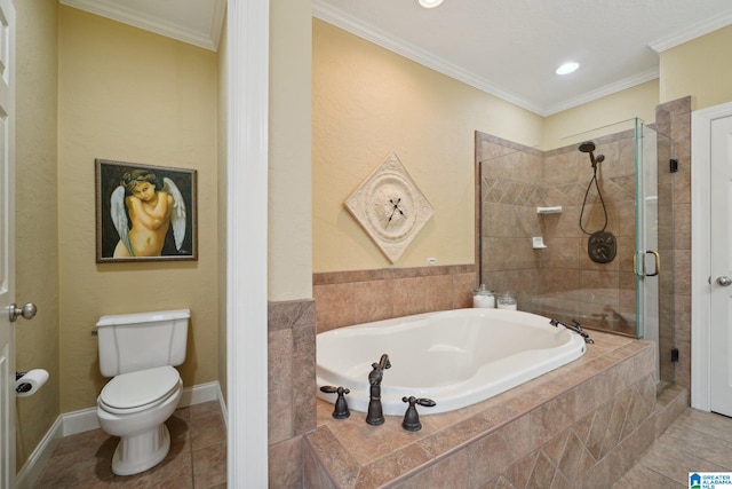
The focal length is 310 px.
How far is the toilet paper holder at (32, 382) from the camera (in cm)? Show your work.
Endpoints: (15, 378), (48, 378)
True size ≈ 11.9 cm
Size in the image = 48 - 15 = 33 px
Depth = focal length · true size / size in the image = 310 · 11.9 / 33 = 111.8 cm
